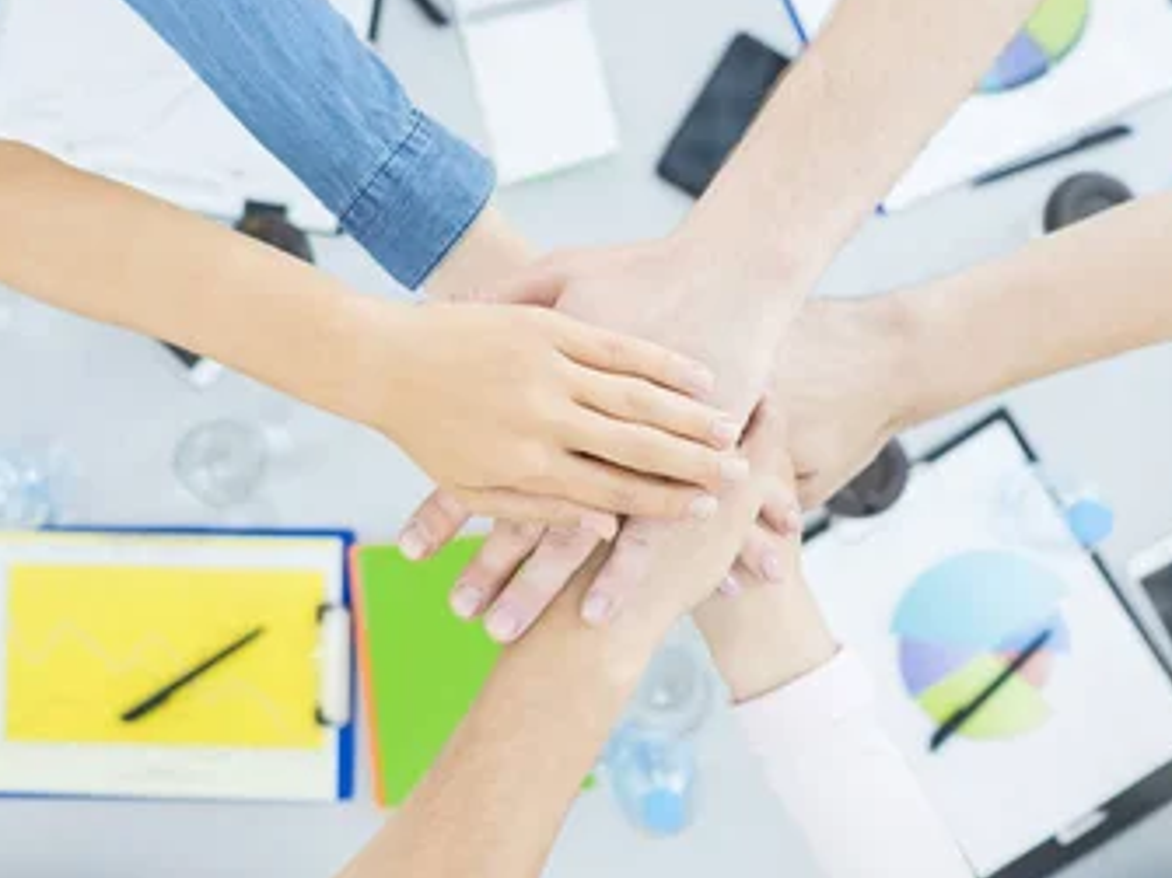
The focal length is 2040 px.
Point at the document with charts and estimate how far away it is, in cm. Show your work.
Pixel: (1009, 662)
Edges: (914, 466), (1107, 841)
Apparent size = sqrt((1107 - 914)^2 + (841 - 466)^2) = 422 px
Actual size: about 31.3 cm
Distance from the camera = focal length * actual size / apparent size = 2040 * 31.3 / 422 = 151.3 cm
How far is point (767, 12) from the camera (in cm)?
156.9
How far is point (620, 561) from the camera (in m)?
1.388
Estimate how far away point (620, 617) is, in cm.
139.8
